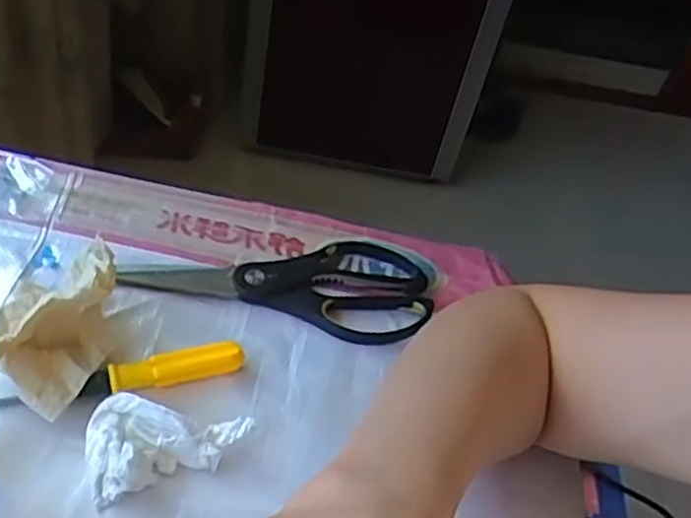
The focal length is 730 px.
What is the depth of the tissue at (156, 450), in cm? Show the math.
Opposite edges: (87, 480), (253, 420)
Actual size ≈ 9.6 cm
Apparent size = √((253 - 87)² + (480 - 420)²) = 177 px
Distance = focal length · actual size / apparent size = 730 · 9.6 / 177 = 39.6 cm
